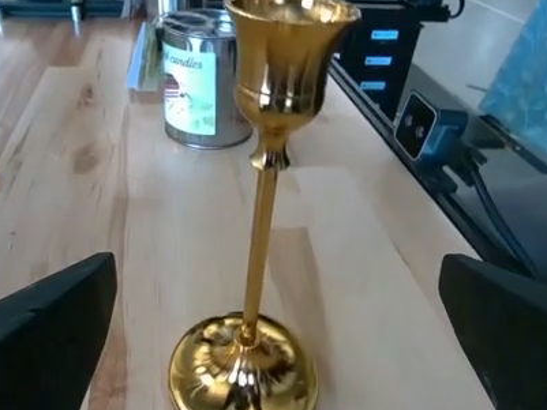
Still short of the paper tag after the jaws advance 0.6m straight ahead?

Nope.

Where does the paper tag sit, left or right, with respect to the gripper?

Compared with the jaws, the paper tag is off to the left.

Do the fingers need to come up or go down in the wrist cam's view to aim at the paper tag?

In this camera frame, the fingers aim at the paper tag once they move up.

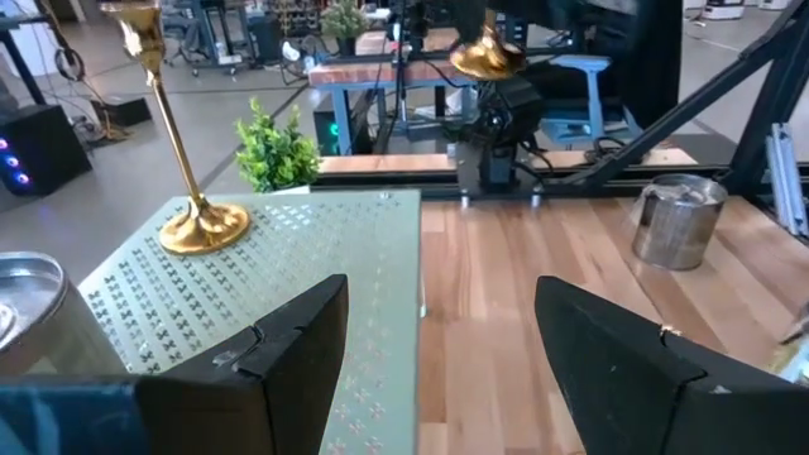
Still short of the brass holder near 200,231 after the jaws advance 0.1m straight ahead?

Yep.

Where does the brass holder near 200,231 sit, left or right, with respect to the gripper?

Compared with the jaws, the brass holder near 200,231 is off to the left.

